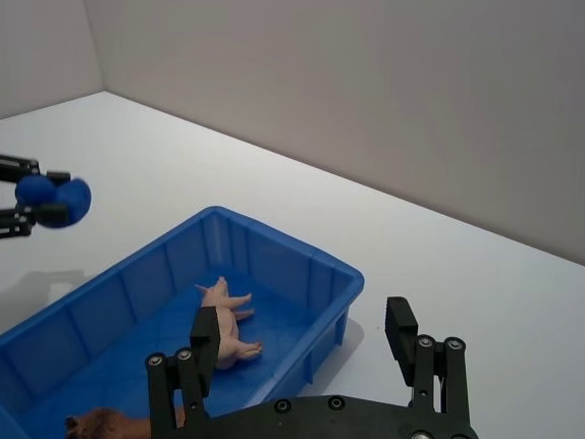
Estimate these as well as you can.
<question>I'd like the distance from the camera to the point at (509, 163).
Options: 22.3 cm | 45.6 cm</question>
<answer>45.6 cm</answer>
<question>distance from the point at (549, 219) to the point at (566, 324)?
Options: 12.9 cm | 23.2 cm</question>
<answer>12.9 cm</answer>
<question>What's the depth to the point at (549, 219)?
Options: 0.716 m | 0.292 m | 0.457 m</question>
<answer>0.457 m</answer>
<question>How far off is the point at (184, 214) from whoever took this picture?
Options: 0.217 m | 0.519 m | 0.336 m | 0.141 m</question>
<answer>0.519 m</answer>
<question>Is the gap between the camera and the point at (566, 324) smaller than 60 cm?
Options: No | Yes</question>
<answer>Yes</answer>
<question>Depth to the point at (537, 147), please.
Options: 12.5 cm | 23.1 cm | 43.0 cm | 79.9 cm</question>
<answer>43.0 cm</answer>
